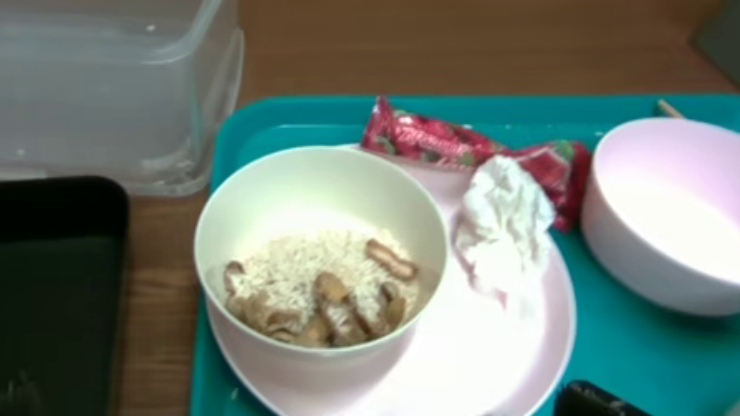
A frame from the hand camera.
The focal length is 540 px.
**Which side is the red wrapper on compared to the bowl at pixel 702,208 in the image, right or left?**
left

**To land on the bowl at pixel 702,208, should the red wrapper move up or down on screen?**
down

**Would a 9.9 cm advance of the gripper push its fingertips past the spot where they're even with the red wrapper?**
no

